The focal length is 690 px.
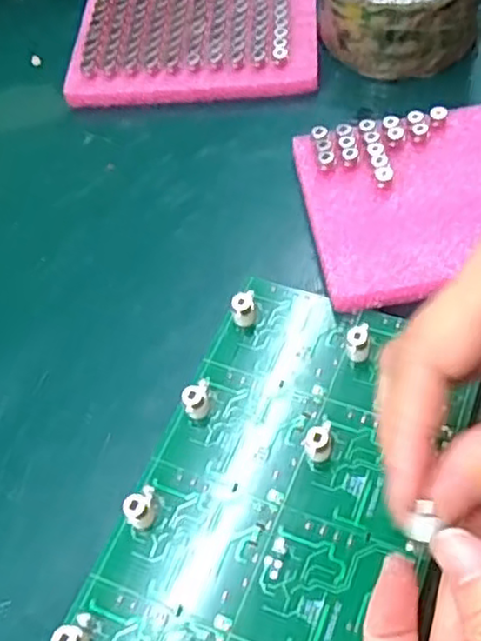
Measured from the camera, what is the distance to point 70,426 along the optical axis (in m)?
0.289

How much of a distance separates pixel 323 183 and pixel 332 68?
10.3cm

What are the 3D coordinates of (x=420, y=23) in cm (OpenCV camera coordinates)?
(9.4, -15.5, 35.4)

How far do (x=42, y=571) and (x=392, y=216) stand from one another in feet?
0.676

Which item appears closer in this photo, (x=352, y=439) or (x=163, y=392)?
(x=352, y=439)

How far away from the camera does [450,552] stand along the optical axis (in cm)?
17.6

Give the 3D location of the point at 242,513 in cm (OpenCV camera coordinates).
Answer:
(0.1, 7.0, 25.2)

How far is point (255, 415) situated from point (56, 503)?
0.083m

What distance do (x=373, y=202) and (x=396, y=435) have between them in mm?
161

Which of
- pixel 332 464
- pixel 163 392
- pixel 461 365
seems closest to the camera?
pixel 461 365

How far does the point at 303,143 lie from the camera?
350mm

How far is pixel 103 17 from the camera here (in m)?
0.417

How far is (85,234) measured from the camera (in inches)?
13.57

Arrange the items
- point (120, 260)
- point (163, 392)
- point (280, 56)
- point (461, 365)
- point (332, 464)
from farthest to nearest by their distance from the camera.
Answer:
point (280, 56), point (120, 260), point (163, 392), point (332, 464), point (461, 365)

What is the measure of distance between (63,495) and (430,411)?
0.507 ft

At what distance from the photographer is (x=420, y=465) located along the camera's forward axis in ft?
0.608

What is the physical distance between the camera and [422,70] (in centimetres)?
38.0

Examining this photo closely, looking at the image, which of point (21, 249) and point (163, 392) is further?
point (21, 249)

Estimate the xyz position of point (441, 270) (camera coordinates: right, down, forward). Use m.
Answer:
(0.085, -0.021, 0.287)

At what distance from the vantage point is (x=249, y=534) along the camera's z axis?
0.247 metres

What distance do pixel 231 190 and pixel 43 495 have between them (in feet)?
0.561

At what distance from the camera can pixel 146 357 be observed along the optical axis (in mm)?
303

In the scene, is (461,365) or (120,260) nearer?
(461,365)
